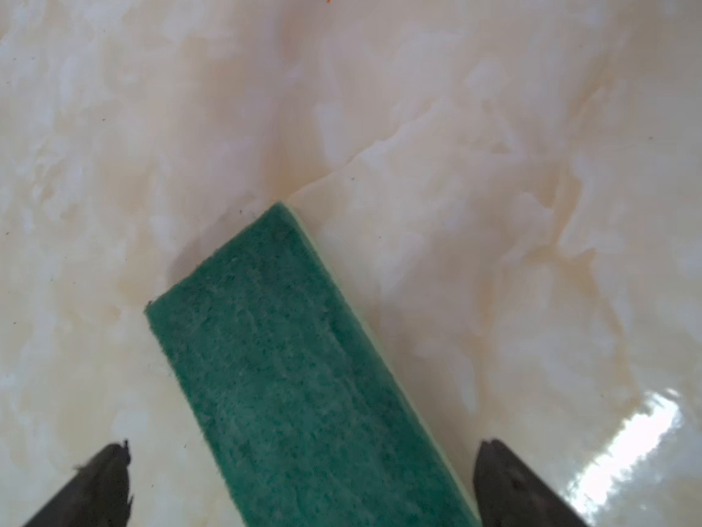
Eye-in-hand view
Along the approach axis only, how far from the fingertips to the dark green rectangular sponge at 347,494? Still 21 millimeters.
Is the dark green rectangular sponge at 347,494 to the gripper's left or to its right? For the dark green rectangular sponge at 347,494, it's right.
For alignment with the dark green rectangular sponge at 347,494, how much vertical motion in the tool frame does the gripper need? Estimate: 42 millimeters down.
